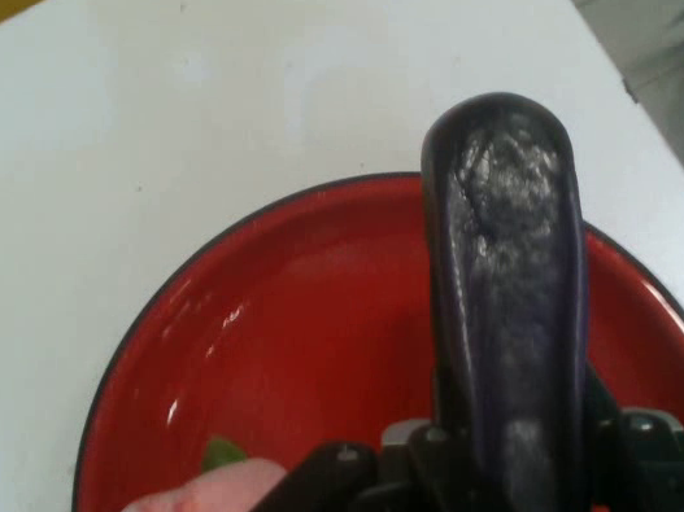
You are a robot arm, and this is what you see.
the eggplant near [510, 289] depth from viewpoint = 16.3 cm
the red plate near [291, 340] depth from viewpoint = 33.3 cm
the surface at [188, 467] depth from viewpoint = 32.4 cm
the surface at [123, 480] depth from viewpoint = 31.5 cm
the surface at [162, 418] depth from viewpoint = 32.6 cm
